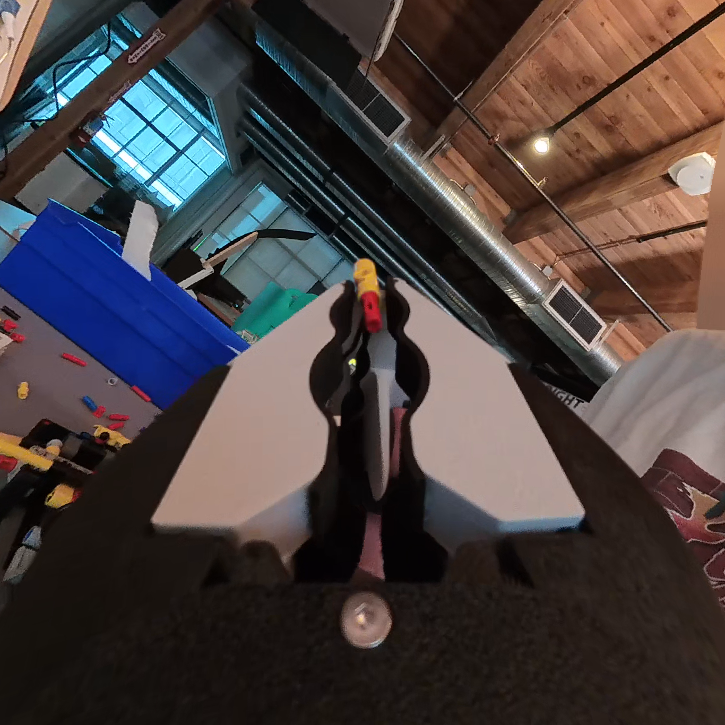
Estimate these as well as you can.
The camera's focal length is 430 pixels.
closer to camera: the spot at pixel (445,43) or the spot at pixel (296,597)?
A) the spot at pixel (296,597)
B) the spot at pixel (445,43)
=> A
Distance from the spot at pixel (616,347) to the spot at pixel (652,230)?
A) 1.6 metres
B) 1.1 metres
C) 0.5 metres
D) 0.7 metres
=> A
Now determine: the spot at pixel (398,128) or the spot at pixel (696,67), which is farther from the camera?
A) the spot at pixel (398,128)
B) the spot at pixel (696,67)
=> A
